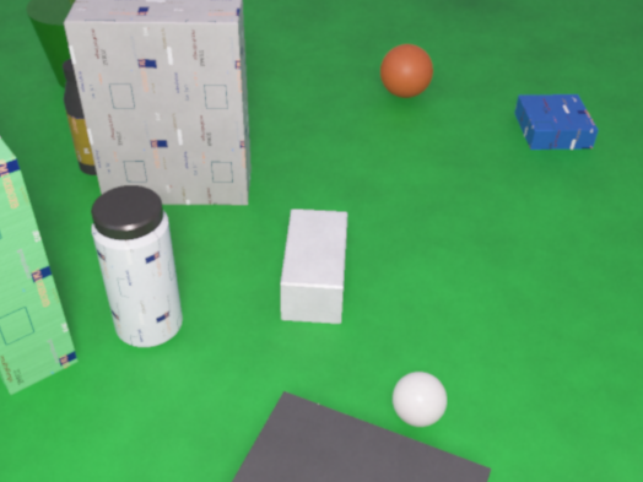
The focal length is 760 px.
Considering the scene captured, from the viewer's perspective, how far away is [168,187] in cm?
80.1

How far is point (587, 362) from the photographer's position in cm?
67.0

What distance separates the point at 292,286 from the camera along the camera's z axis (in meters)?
0.666

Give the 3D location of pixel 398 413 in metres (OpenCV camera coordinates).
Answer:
(0.061, 0.137, 0.604)

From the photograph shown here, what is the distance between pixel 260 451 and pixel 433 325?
24.0cm

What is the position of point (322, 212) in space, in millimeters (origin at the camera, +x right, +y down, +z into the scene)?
(1, -27, 738)

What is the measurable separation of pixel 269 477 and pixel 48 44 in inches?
26.00

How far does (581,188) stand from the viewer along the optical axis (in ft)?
2.801

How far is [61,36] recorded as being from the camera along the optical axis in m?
0.914

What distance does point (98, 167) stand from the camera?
2.567 feet

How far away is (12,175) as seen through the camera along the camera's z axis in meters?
0.516

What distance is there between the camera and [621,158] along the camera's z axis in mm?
897

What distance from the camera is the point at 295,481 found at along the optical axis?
1.646 feet

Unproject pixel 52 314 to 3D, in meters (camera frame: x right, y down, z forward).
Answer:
(-0.217, 0.059, 0.607)

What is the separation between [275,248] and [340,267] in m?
0.110
